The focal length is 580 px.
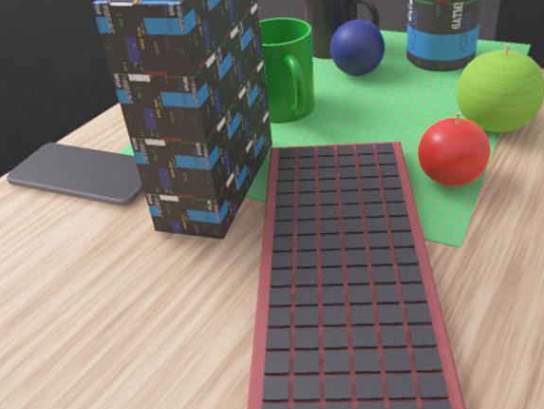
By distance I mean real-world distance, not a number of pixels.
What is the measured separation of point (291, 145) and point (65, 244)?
0.24 m

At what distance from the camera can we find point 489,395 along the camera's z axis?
14.11 inches

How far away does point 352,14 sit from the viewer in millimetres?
743

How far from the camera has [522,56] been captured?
0.56 meters

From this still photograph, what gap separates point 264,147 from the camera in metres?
0.58

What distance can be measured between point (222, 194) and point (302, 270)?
0.324 feet

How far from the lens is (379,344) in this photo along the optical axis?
0.38 meters

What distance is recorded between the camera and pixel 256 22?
1.714 ft

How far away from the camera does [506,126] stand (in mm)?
563

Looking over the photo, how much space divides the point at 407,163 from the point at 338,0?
10.65 inches

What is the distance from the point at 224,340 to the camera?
0.41m

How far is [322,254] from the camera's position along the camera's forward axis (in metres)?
0.45

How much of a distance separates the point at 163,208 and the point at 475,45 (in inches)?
17.55

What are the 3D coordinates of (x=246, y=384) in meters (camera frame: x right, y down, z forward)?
(-0.017, 0.118, 0.381)

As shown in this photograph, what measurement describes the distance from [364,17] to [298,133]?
2109 millimetres

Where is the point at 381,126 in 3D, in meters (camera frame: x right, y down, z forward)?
(0.118, -0.083, 0.620)

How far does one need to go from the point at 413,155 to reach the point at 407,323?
23.1cm

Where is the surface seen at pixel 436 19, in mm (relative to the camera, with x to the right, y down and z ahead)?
(191, -215, 668)
